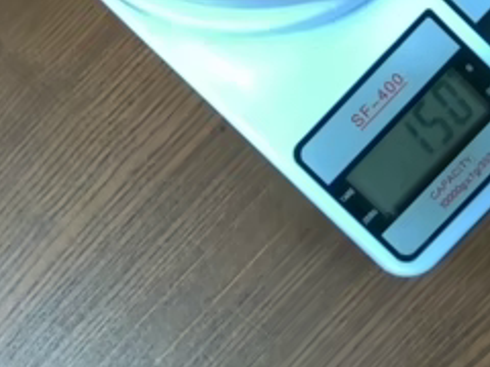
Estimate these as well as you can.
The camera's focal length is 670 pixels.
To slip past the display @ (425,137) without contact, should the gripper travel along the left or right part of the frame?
Left.
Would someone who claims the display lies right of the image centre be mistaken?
No.
